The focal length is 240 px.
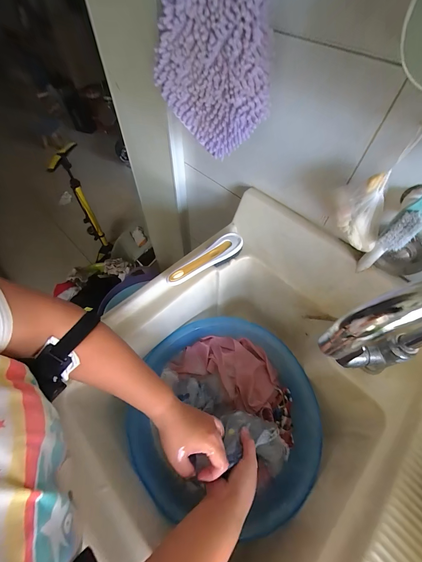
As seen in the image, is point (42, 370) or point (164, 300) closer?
point (42, 370)

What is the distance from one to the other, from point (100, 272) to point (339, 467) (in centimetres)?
130.2

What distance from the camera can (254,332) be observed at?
0.556 m

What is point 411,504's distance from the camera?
29.3 cm

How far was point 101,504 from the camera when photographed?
322 mm

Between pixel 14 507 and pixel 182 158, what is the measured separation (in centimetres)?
73.0

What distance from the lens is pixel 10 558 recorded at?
6.48 inches

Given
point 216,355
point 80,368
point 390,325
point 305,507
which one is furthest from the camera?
point 216,355

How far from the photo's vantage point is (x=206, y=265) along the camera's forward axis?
502mm

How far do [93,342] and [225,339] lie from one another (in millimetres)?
342

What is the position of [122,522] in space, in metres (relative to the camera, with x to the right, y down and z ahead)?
(-0.117, 0.319, 0.315)

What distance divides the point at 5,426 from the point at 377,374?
1.682 feet

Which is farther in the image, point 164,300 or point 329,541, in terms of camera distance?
point 164,300

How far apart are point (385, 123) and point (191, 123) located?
28.9 centimetres

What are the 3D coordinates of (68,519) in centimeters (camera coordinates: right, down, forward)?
(-13.6, 22.8, 22.7)

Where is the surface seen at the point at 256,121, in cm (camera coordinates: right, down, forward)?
(7.3, -25.6, 38.3)

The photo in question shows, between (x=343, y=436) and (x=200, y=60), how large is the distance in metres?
0.664

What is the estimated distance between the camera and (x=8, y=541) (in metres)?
0.168

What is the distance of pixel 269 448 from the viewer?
39.8 cm

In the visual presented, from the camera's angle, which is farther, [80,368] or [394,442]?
[394,442]

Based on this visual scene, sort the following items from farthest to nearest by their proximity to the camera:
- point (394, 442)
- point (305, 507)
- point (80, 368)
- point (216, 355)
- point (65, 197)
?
point (65, 197)
point (216, 355)
point (305, 507)
point (394, 442)
point (80, 368)

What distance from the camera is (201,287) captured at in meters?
0.529

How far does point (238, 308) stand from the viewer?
0.648m
